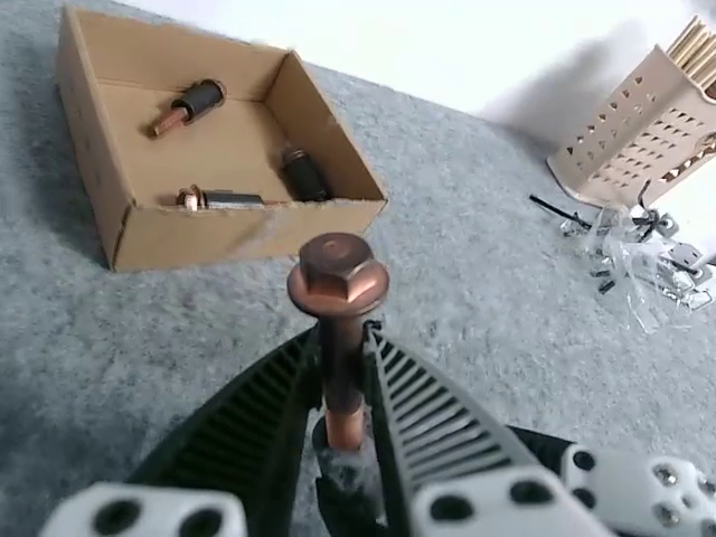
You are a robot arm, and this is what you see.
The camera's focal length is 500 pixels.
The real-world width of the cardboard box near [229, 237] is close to 15 cm.
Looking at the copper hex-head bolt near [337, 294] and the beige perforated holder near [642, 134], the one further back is the beige perforated holder.
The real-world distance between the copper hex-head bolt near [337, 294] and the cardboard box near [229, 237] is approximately 17 cm.
